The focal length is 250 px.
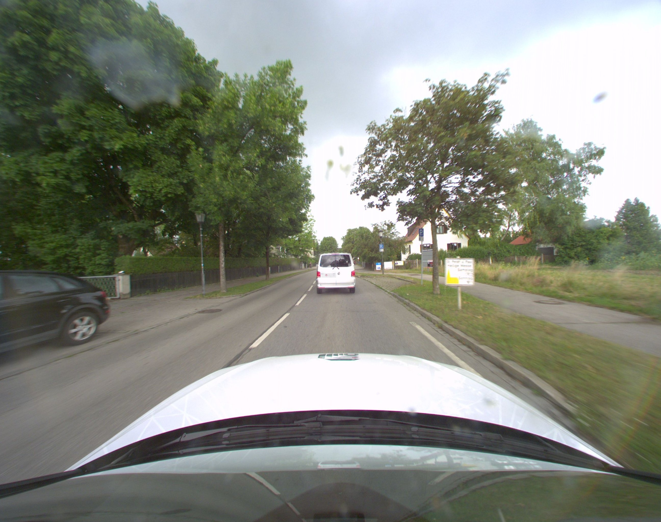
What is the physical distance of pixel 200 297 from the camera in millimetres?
12015

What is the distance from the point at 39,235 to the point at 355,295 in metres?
15.0

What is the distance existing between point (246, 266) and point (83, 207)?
42.0 feet

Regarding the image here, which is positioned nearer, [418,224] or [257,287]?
[418,224]

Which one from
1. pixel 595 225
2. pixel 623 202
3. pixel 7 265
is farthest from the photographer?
pixel 623 202

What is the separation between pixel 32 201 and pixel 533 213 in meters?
39.6

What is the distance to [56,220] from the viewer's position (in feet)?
41.9

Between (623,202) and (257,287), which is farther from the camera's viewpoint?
(623,202)

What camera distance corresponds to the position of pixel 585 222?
2724 centimetres

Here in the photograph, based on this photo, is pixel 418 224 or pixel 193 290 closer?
pixel 418 224

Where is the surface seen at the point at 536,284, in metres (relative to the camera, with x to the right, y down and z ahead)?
(9.03, 1.09, 11.08)

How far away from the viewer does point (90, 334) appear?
5.34 m

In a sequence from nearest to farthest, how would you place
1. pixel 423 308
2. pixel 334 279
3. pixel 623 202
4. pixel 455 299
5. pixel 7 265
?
pixel 423 308
pixel 455 299
pixel 334 279
pixel 7 265
pixel 623 202

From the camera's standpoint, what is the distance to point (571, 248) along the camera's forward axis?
27622 mm

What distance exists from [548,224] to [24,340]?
39.5 metres

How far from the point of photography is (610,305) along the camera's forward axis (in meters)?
7.03

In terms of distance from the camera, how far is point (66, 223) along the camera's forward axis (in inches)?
513

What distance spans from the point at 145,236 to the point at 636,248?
45434 mm

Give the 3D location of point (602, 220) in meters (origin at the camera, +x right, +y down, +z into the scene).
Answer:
(28.14, -4.05, 26.07)

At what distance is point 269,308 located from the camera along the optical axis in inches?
330

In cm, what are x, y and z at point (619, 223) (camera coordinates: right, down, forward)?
(2956, -367, 2573)

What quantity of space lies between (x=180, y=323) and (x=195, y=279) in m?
11.6

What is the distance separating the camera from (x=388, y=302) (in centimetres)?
910
